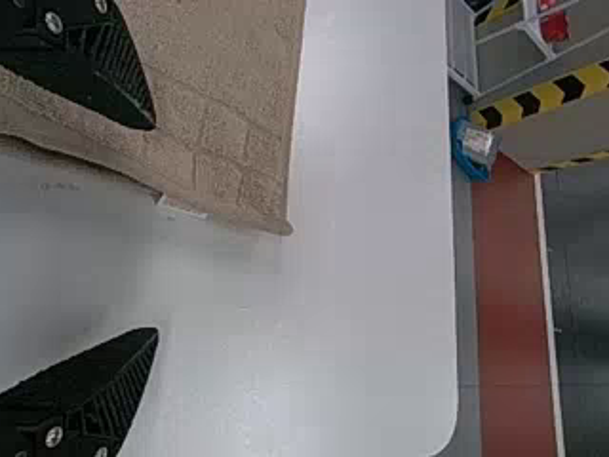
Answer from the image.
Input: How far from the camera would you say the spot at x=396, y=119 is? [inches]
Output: About 14.7 inches.
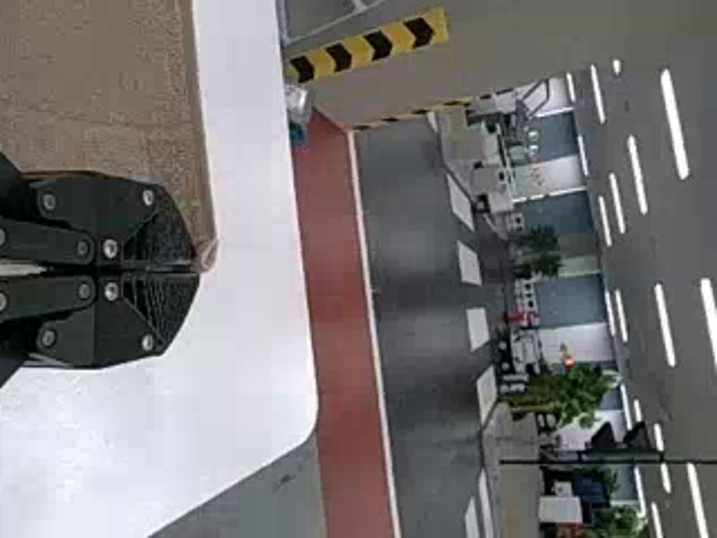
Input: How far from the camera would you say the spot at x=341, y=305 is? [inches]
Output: About 106.3 inches.
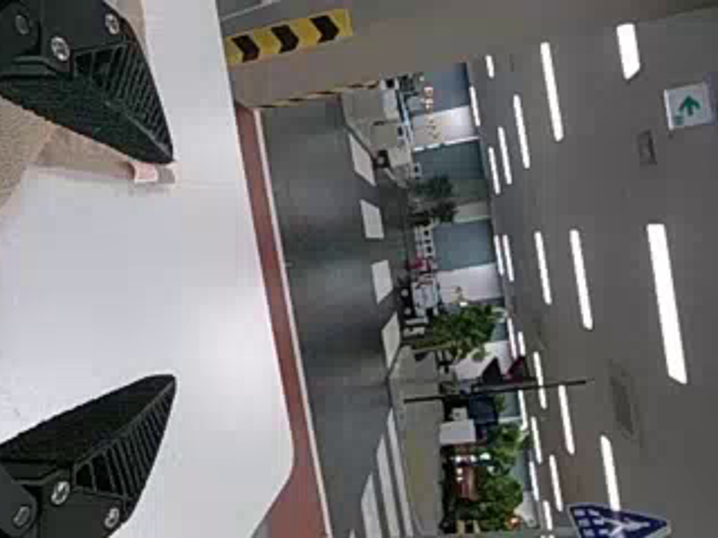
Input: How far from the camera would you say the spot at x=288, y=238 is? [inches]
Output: About 136.2 inches.
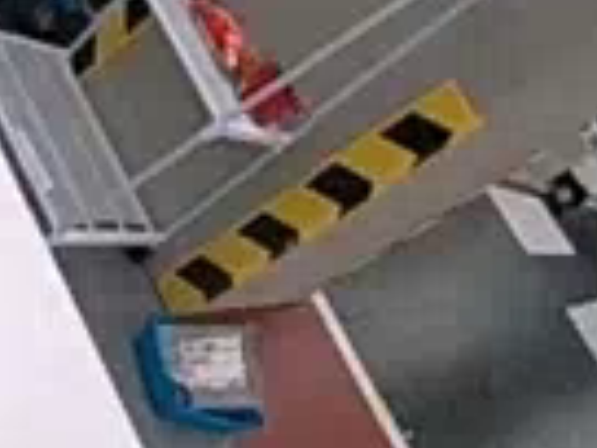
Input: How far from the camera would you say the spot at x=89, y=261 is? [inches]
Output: About 80.3 inches.
